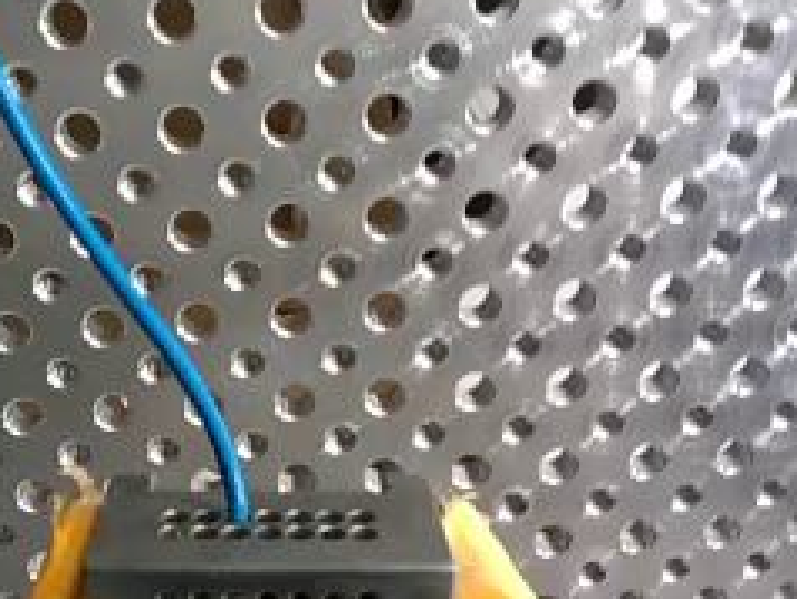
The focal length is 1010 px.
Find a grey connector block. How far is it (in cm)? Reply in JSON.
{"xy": [339, 563], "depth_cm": 10.9}
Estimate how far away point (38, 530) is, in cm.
23.4
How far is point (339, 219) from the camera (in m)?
0.205
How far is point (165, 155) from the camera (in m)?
0.198
